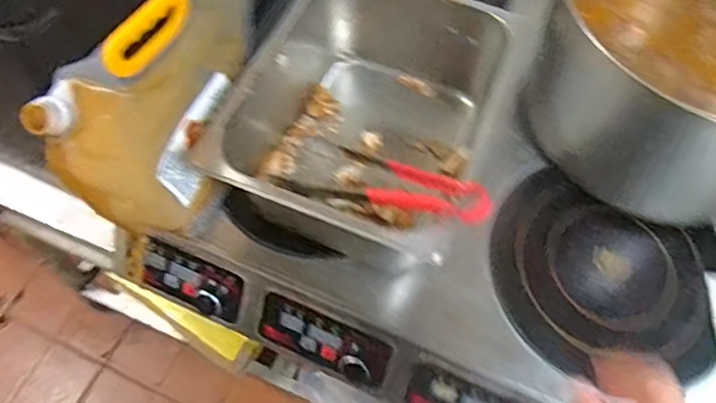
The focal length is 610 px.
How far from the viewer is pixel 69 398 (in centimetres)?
147.0

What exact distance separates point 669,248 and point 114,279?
1122 millimetres

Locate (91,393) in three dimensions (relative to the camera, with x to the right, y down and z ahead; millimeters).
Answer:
(-610, 431, 1479)

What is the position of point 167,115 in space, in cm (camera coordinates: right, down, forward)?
(-20.0, -9.2, 64.1)

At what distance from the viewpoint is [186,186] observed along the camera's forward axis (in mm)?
672

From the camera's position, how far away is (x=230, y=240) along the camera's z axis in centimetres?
75.0

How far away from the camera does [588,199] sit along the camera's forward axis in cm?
73.9

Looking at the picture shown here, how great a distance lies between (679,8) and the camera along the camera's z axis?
0.756 m

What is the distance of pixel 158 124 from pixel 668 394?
0.506m

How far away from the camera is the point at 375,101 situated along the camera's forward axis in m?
0.821

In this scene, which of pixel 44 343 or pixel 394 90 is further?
pixel 44 343

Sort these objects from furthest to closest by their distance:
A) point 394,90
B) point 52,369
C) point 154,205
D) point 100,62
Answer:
point 52,369, point 394,90, point 154,205, point 100,62

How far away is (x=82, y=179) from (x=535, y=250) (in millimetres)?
491

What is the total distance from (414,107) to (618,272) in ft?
1.062

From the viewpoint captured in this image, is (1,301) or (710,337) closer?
(710,337)

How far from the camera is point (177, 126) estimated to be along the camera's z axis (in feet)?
2.180

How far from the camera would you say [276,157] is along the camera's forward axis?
76.2 cm

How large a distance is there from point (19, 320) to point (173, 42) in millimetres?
1209

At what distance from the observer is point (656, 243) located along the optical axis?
72.9cm

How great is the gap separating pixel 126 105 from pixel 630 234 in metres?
0.580

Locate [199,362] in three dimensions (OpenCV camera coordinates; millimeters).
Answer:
(-374, 373, 1511)

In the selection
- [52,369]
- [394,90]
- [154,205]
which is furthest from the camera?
[52,369]

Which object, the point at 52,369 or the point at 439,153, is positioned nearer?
the point at 439,153
